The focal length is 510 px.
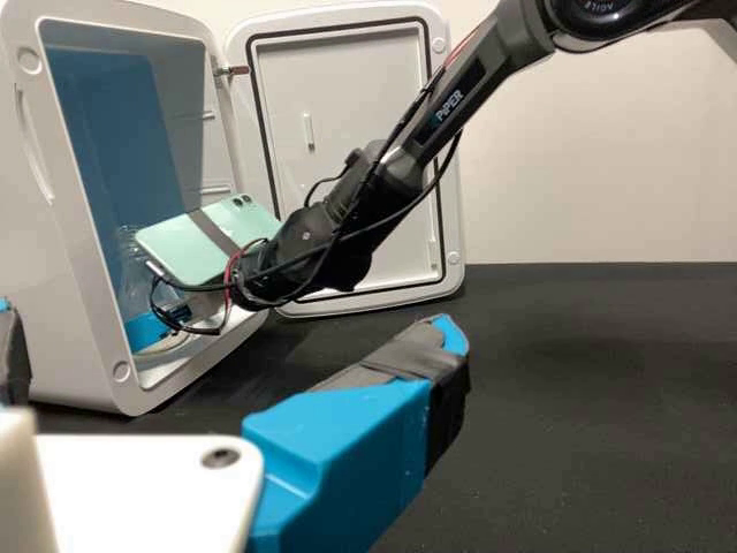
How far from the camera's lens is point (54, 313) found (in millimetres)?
449

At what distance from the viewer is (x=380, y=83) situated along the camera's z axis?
2.007 feet

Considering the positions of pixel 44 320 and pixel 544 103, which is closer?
pixel 44 320

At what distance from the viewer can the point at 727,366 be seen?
0.46 meters

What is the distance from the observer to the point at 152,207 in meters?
0.67

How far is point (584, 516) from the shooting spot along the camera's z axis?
324 mm

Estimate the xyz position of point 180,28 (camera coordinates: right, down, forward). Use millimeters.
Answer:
(-192, -259, 540)

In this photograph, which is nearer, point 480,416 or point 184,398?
point 480,416

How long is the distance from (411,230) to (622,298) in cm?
26.9

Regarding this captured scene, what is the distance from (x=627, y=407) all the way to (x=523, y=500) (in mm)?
144

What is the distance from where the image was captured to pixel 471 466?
378mm

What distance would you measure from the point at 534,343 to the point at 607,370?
0.265 feet

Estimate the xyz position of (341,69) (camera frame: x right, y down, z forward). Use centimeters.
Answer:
(-2.8, -24.2, 60.2)

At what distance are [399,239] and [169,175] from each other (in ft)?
0.97

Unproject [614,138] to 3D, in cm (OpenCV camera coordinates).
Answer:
(34.0, -19.1, 71.2)

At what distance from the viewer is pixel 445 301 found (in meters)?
0.69

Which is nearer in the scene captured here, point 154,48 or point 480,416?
point 480,416

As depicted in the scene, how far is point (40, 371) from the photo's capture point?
0.48 metres

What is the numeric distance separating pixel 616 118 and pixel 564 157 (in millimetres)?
79

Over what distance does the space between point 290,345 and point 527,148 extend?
43.9cm

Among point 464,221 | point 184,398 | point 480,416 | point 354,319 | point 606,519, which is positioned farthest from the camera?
point 464,221

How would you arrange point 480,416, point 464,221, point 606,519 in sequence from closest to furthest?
point 606,519 → point 480,416 → point 464,221

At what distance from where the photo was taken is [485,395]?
1.523ft
